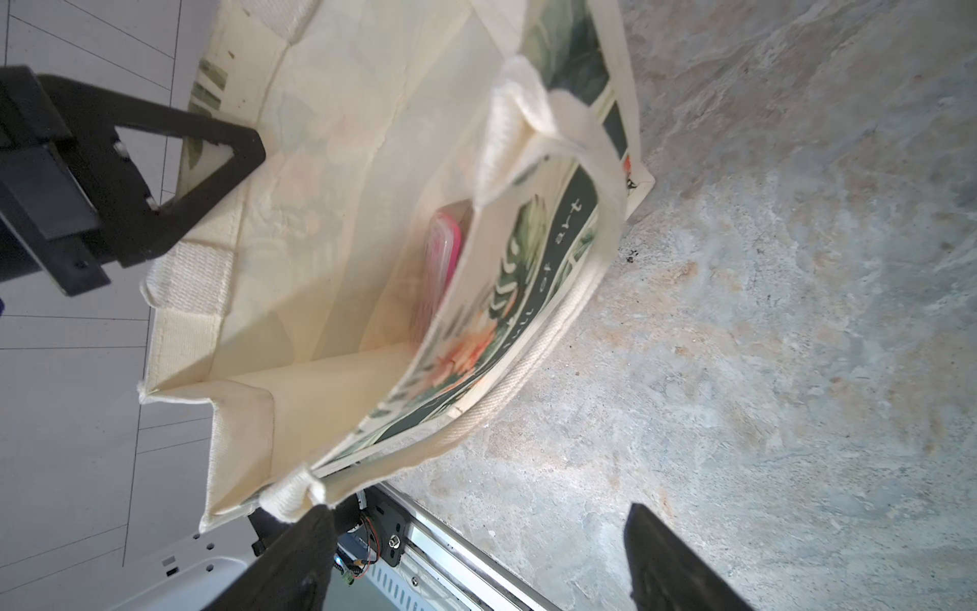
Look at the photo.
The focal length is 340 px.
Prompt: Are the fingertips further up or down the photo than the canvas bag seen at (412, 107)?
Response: Down.

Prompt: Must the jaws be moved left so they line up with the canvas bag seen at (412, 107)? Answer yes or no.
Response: Yes.

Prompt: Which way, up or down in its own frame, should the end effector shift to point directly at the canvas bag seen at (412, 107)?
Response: Up.

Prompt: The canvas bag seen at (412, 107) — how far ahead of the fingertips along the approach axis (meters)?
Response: Approx. 0.227 m.

